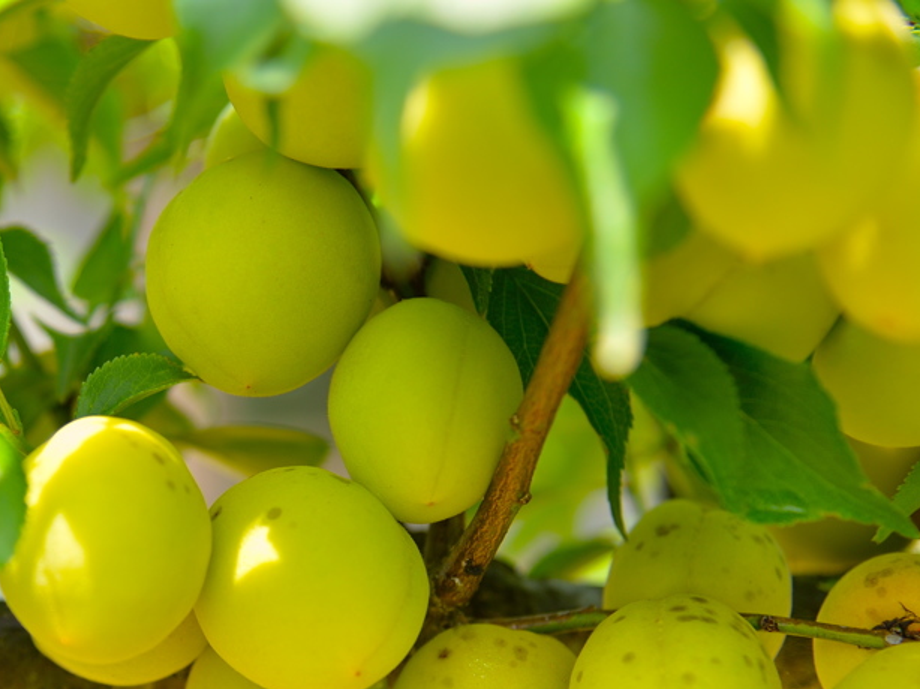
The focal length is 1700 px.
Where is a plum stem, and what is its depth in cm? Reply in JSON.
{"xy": [514, 457], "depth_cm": 26.9}
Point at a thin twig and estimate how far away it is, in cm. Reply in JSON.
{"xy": [757, 622], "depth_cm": 30.3}
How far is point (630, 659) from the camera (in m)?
0.279
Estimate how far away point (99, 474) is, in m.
0.262
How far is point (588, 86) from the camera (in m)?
0.197
